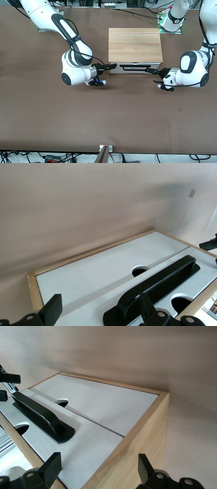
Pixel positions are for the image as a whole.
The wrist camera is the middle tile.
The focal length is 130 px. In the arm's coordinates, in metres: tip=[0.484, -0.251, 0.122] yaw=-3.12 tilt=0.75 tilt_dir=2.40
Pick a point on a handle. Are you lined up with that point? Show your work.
Handle: at (159, 279)
Where the gripper would land, going straight down: (66, 248)
Error right in the image ~ 0.084 m
Error up in the image ~ -0.003 m
Image right, in the arm's axes = (cos(yaw), sin(yaw)) = (cos(-3.12), sin(-3.12)) = (-1.000, -0.022)
Image up, in the arm's axes = (-sin(yaw), cos(yaw)) = (0.022, -1.000)
Move = error right * image right + error up * image up = 0.084 * (-1.000, -0.022) + (-0.003) * (0.022, -1.000) = (-0.084, 0.001) m
Goal = tip + move = (0.484, -0.251) + (-0.084, 0.001) = (0.400, -0.250) m
Length of the move = sqrt((-0.084)**2 + 0.001**2) = 0.084 m
Lined up (within 0.02 m)? 0.084 >= 0.02, so no
